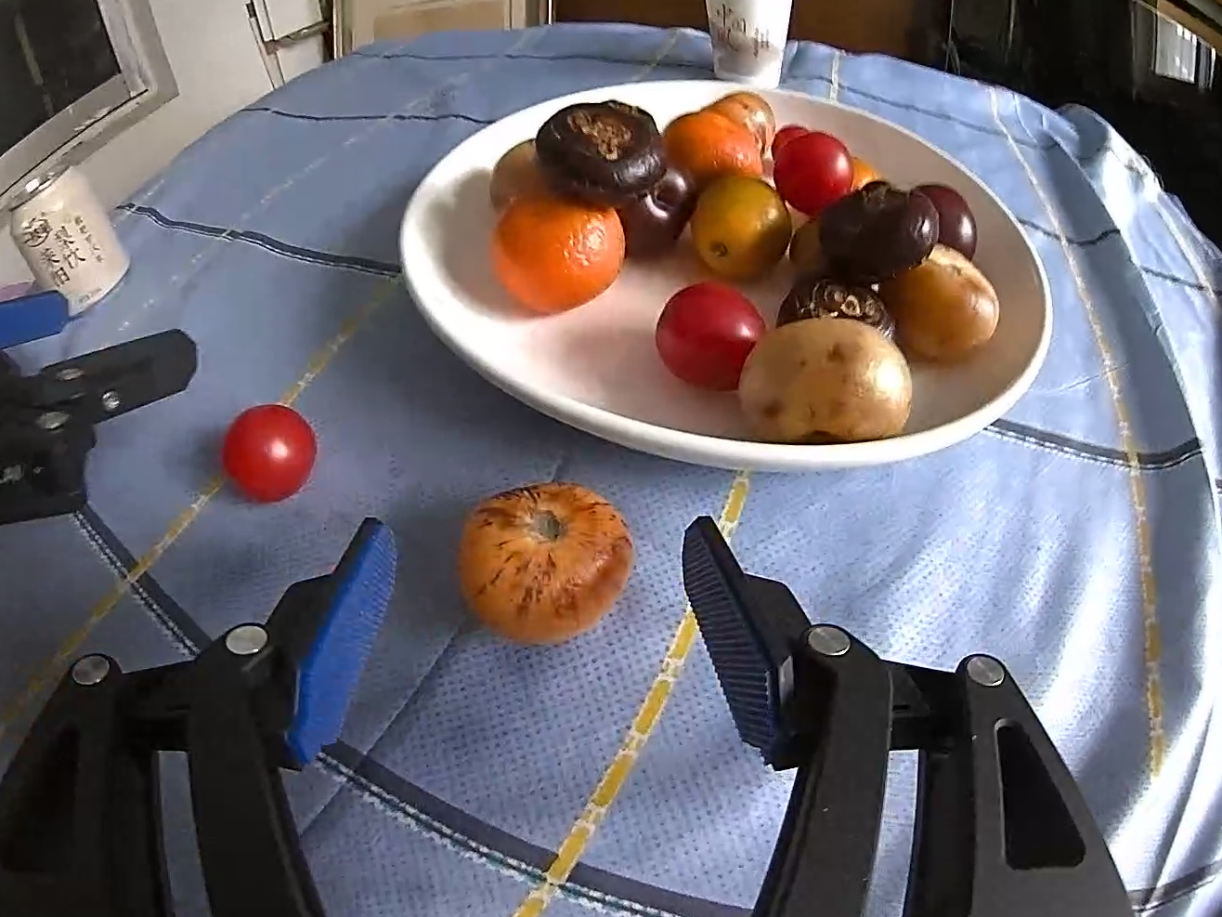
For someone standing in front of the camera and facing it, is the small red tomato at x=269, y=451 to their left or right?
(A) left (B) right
(B) right
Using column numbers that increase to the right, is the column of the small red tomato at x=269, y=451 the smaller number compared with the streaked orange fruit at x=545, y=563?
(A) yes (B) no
(A) yes
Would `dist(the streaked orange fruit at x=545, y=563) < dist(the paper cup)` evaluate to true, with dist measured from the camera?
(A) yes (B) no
(A) yes
